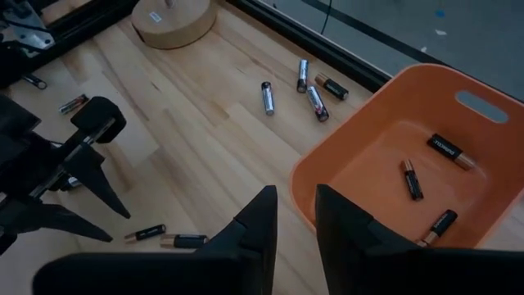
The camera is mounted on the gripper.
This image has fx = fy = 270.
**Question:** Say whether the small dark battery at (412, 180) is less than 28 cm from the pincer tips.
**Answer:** Yep

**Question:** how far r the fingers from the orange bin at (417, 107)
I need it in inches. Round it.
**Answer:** 10

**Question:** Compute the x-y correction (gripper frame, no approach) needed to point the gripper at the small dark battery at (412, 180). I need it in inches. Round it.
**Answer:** right by 6, down by 3

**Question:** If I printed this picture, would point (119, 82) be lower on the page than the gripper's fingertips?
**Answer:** Nope

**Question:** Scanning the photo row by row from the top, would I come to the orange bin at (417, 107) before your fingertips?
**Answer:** Yep

